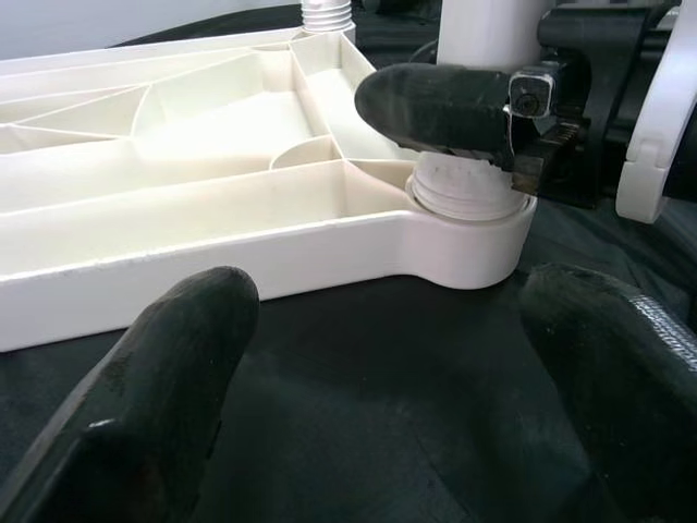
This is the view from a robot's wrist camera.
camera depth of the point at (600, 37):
0.100 meters
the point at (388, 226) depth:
0.156 meters
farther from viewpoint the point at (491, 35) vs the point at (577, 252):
the point at (577, 252)
